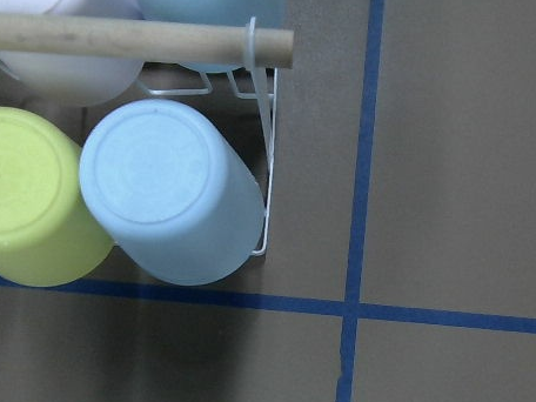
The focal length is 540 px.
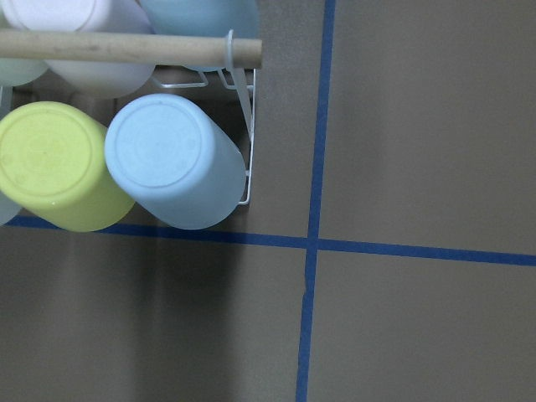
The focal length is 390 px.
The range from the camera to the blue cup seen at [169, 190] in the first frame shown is 8in.
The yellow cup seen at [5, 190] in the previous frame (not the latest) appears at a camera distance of 8in.
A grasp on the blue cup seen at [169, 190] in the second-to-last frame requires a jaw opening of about 2in.
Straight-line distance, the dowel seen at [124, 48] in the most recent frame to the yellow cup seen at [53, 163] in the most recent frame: 3in.
